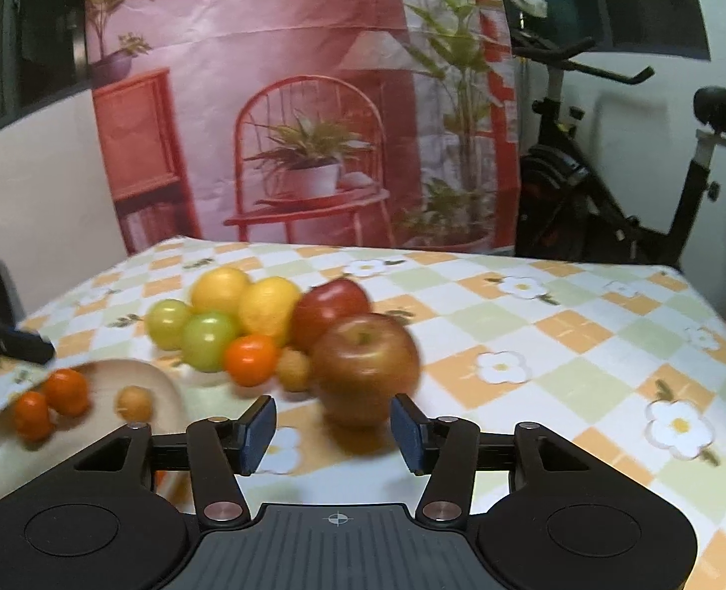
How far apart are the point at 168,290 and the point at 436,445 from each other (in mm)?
429

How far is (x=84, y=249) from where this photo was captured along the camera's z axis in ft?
3.282

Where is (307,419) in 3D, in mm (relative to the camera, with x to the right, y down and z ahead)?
(-33, 76, 218)

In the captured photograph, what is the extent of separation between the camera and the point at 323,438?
20.2 centimetres

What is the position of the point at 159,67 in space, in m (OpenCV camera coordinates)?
(-0.473, -0.561, 0.674)

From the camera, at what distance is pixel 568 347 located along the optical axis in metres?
0.257

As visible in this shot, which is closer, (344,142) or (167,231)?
(167,231)

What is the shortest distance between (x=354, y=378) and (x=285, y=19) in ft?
3.119

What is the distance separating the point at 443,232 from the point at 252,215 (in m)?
0.589

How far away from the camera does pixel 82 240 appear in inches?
38.89

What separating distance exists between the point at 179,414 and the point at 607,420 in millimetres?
264

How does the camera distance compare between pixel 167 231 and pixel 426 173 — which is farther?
pixel 426 173

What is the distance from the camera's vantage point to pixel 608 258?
38.75 inches

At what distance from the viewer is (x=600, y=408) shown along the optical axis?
193mm

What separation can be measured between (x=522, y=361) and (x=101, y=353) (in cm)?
38.1

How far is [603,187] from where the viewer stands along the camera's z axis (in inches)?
37.35

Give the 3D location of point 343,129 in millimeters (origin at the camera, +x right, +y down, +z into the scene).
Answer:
(-45, -442, 921)

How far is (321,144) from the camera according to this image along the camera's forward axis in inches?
36.03

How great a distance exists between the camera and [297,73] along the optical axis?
2.674 feet

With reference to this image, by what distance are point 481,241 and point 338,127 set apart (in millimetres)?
616

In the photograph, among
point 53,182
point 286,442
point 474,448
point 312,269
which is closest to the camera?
point 474,448

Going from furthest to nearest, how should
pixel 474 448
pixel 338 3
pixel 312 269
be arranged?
pixel 338 3
pixel 312 269
pixel 474 448

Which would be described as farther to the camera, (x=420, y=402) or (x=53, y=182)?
(x=53, y=182)
